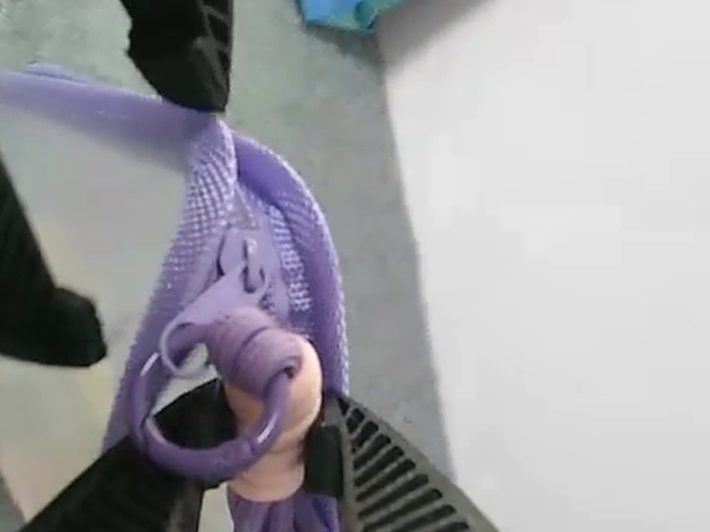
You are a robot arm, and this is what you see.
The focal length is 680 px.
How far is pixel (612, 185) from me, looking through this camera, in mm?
512 mm

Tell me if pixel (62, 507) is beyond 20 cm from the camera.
No

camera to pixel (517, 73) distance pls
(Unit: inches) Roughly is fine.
22 in

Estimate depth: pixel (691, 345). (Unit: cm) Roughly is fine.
47 cm

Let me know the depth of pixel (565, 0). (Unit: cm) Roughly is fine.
55 cm

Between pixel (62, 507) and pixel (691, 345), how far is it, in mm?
461 mm

